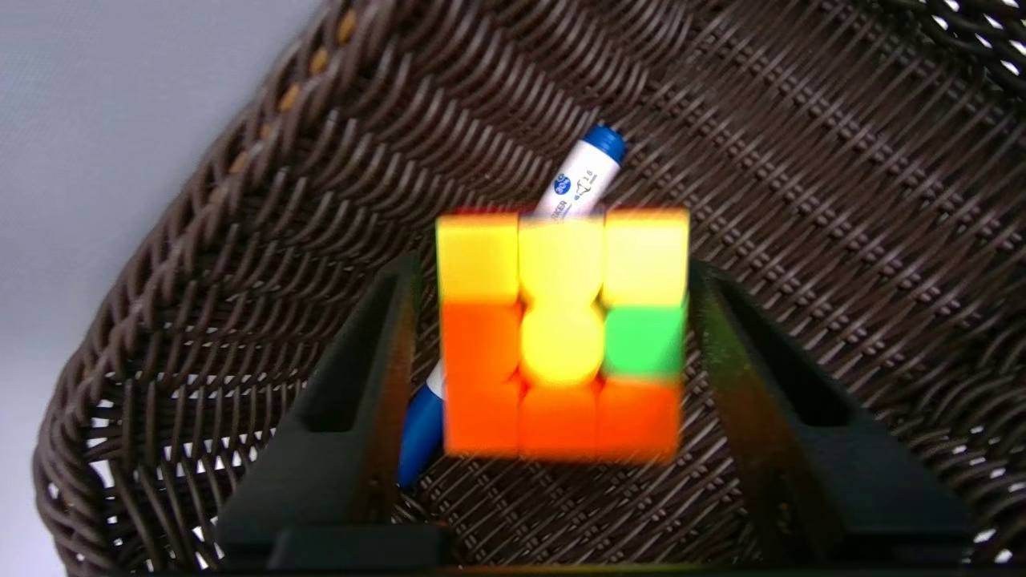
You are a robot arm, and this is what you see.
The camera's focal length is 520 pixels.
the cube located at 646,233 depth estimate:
123 millimetres
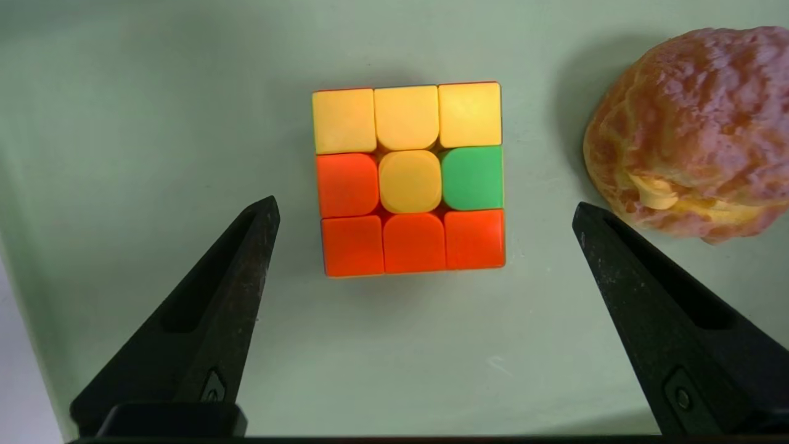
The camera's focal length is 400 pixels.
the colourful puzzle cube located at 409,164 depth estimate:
118 millimetres
